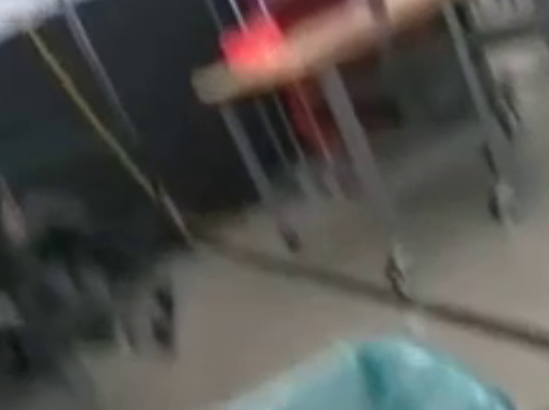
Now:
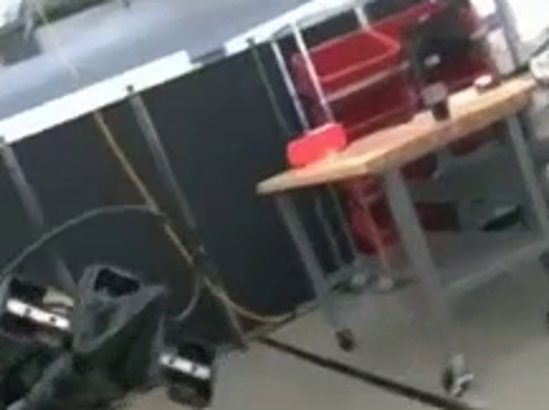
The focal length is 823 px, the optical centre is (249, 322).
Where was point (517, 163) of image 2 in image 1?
[455, 53]
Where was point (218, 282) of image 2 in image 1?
[161, 187]
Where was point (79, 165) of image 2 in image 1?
[11, 77]
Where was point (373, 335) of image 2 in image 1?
[317, 234]
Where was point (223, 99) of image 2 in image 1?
[156, 2]
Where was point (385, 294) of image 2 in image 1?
[329, 193]
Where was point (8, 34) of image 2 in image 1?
out of view
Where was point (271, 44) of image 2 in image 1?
out of view
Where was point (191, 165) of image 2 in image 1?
[127, 72]
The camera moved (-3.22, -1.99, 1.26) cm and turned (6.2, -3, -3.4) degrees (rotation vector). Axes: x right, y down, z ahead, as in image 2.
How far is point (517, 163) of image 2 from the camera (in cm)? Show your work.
Same point in image 1: (455, 53)
Lens distortion: small
Corrected for the turn = (455, 53) rotated by (-6.2, 3, 3.4) degrees = (508, 159)
Parallax in x = 508 - 517 = -9 px, too small to triangulate
Depth by eye ≈ 342.7 cm
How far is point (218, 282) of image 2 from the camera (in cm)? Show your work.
Same point in image 1: (161, 187)
Lens distortion: small
Corrected for the turn = (161, 187) rotated by (-6.2, 3, 3.4) degrees = (211, 274)
Parallax in y = 274 - 282 = -8 px, too small to triangulate
Depth by eye ≈ 494.8 cm
